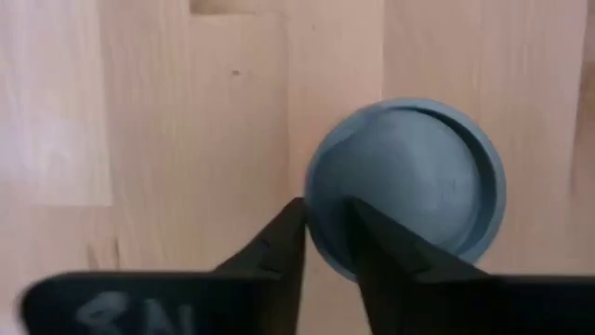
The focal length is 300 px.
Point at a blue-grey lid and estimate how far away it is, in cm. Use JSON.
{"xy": [407, 157], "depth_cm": 9.4}
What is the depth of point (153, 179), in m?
0.154
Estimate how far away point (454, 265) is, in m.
0.062
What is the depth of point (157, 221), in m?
0.156
